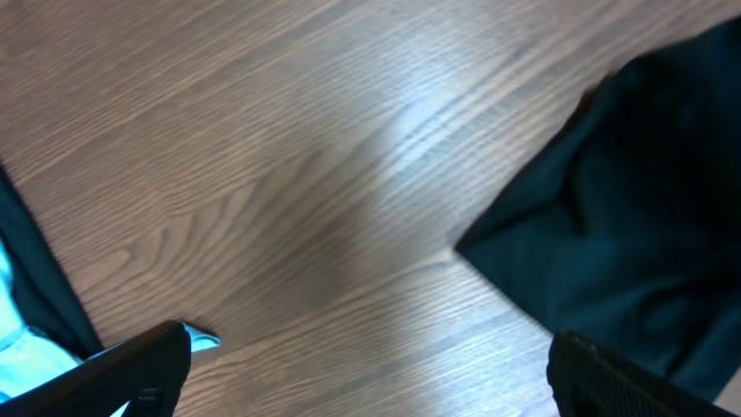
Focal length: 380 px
Up or down in image to aim the gripper at the light blue garment at (35,360): Down
sideways move to the light blue garment at (35,360): Left: 27.7 cm
gripper approach distance the light blue garment at (35,360): 14.9 cm
